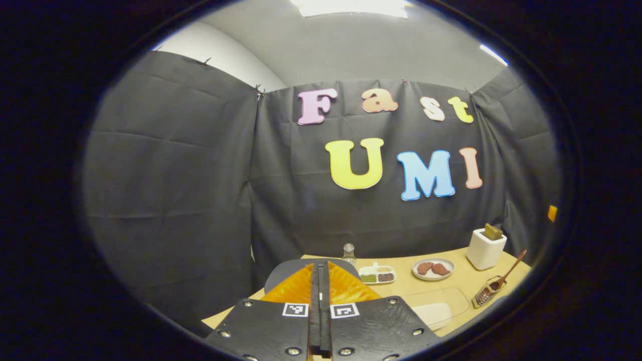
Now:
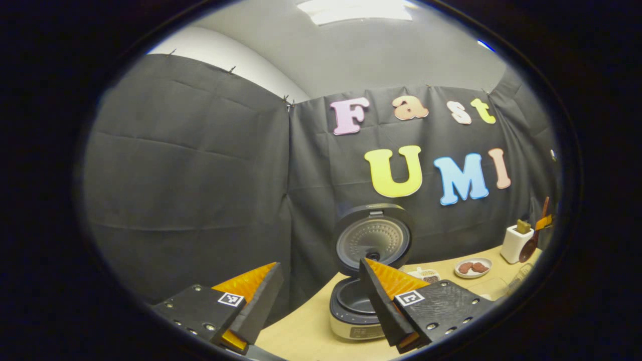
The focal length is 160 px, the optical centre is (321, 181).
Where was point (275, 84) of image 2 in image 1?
[252, 72]
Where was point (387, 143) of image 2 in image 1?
[350, 134]
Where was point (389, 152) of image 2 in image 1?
[350, 144]
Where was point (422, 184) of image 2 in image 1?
[382, 177]
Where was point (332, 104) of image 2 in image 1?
[300, 94]
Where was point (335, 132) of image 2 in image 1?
[299, 122]
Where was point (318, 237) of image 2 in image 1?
[276, 226]
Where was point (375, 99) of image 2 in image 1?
[344, 91]
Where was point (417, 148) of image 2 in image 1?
[380, 141]
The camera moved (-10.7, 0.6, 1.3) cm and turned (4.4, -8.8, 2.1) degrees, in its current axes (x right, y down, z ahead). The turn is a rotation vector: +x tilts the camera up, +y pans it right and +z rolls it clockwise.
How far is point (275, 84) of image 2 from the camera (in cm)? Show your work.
Same point in image 1: (252, 72)
Lens distortion: too large to triangulate
Depth by eye ≈ 201.5 cm
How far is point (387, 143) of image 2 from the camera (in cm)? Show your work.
Same point in image 1: (350, 134)
Lens distortion: too large to triangulate
Depth by eye ≈ 94.1 cm
